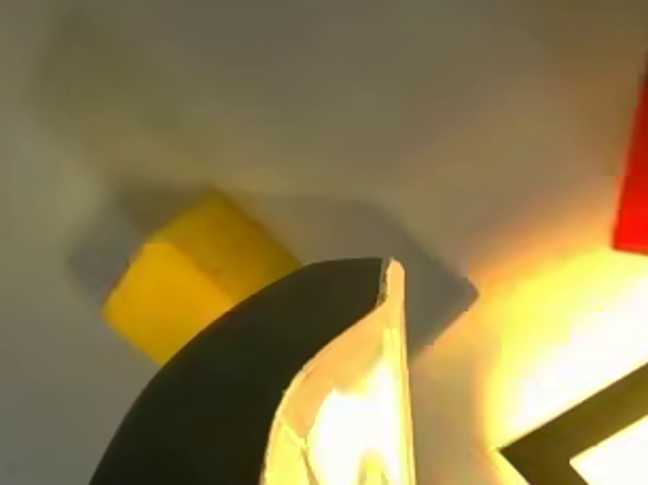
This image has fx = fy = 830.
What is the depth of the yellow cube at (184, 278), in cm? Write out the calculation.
Physical size ≈ 5.7 cm
Endpoints: (115, 328), (260, 225)
Size in the image = sqrt((260 - 115)^2 + (328 - 225)^2) = 178 px
Distance from the camera = focal length * physical size / size in the image = 830 * 5.7 / 178 = 26.6 cm
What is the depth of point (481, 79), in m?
0.228
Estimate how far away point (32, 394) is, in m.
0.347
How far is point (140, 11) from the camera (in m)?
0.249
